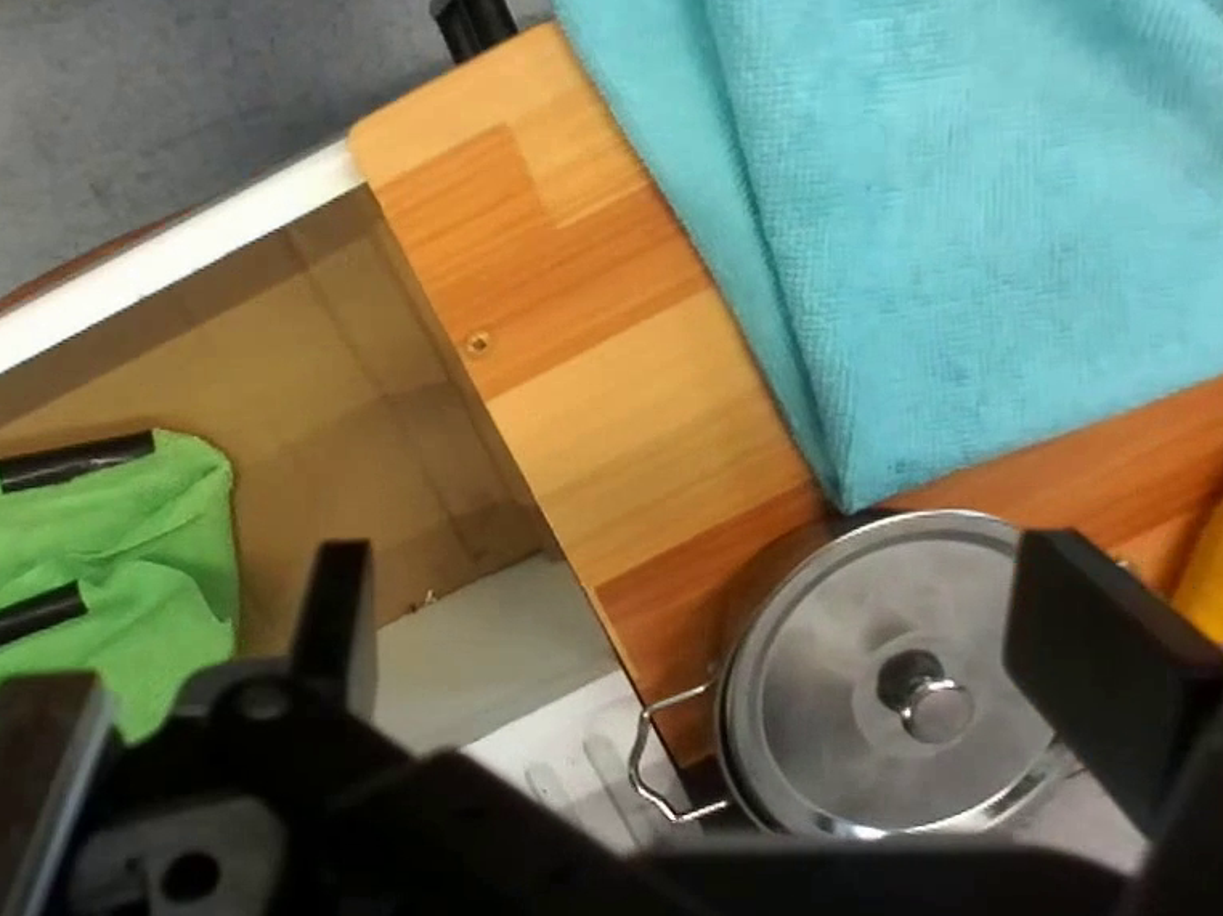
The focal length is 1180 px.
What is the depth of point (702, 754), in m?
0.34
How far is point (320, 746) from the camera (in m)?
0.11
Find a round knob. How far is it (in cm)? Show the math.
Position in the image: (930, 701)
Endpoints: (888, 660), (959, 734)
Span in pixels = sqrt((959 - 888)**2 + (734 - 660)**2) = 103 px
Real span ~ 2.9 cm
Depth = focal length * real span / span in pixels = 1180 * 2.9 / 103 = 33.2 cm
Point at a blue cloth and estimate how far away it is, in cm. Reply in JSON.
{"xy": [1031, 209], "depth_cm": 28.1}
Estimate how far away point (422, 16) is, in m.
0.83
